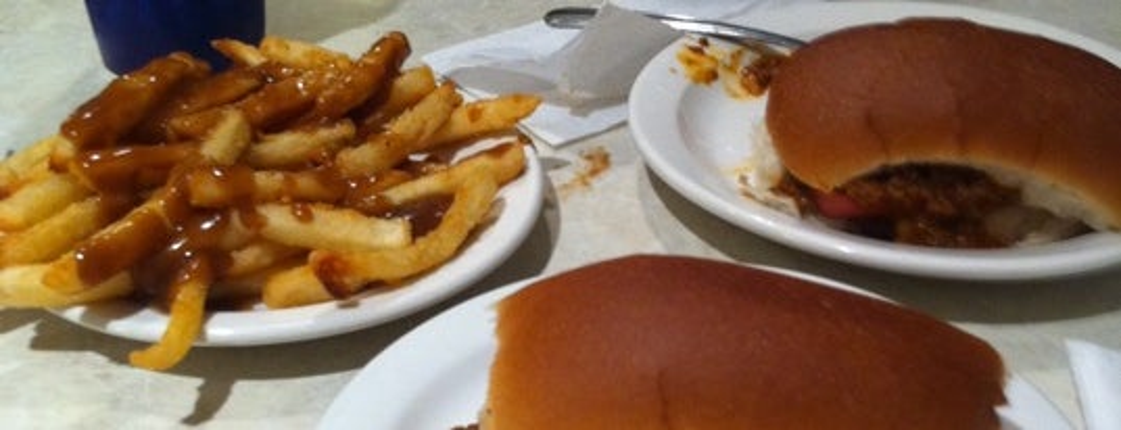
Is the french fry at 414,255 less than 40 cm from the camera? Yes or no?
No

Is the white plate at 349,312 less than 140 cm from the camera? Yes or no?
Yes

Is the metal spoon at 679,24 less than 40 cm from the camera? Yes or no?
No

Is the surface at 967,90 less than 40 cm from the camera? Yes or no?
No

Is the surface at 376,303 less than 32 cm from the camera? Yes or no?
No

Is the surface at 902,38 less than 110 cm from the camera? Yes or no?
Yes

